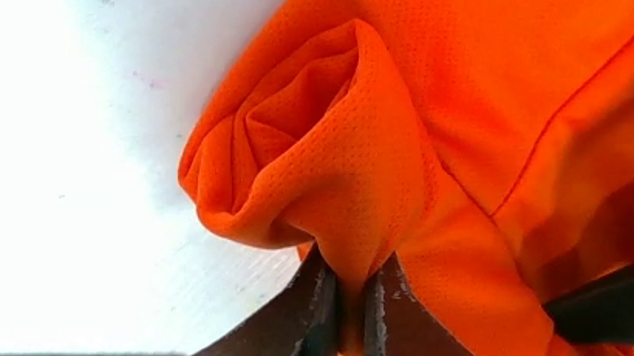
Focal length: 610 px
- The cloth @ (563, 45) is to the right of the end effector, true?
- Yes.
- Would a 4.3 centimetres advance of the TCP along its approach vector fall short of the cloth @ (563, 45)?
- Yes.
